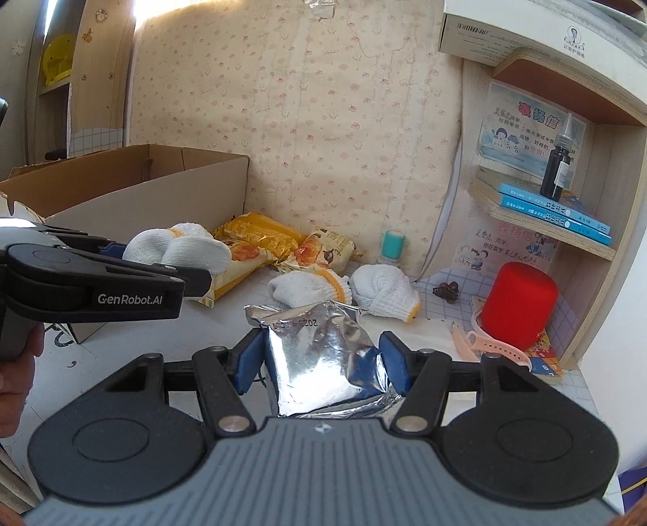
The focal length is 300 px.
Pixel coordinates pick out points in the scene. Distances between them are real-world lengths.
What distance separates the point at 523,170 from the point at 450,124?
0.106 m

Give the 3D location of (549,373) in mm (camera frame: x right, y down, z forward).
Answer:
(238, 117, 239)

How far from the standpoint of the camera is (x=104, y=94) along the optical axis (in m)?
0.380

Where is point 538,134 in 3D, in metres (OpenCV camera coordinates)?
(0.257, -0.154, 0.272)

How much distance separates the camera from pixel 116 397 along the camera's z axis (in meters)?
0.055

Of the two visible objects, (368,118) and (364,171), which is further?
(364,171)

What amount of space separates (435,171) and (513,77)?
0.159 metres

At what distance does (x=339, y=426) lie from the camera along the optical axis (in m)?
0.056

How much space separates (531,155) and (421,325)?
245mm

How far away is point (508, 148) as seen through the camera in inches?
11.50

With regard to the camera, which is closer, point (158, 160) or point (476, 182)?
point (476, 182)

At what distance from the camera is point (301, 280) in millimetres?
268

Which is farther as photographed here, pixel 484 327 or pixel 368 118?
pixel 368 118

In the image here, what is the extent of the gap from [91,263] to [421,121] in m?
0.360

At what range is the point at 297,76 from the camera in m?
0.347

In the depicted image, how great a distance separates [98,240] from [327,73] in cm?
32.7

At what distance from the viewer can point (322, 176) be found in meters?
0.398

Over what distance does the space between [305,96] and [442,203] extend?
229 millimetres

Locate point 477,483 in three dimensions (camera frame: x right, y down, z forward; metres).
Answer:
(0.026, 0.037, 0.036)

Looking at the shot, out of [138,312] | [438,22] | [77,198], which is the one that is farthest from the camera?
[77,198]

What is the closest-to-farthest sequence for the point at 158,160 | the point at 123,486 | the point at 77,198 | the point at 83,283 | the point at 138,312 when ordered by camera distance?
1. the point at 123,486
2. the point at 83,283
3. the point at 138,312
4. the point at 77,198
5. the point at 158,160

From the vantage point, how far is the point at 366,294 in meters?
0.305

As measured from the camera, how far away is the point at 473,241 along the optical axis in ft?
1.157
